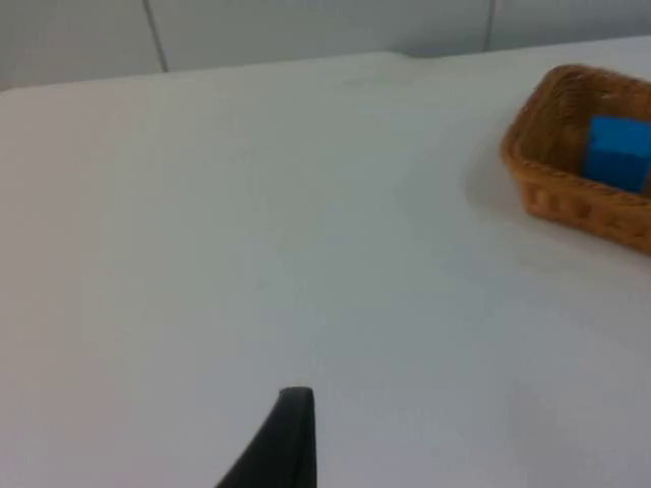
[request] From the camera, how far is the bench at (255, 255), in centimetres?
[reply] 55.8 cm.
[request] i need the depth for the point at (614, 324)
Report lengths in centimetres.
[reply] 48.8 cm.
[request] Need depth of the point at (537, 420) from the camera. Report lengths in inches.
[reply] 17.2 in.
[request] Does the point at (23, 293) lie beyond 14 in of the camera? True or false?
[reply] True.
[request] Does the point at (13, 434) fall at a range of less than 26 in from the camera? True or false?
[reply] True.
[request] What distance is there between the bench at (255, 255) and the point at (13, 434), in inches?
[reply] 9.1 in.
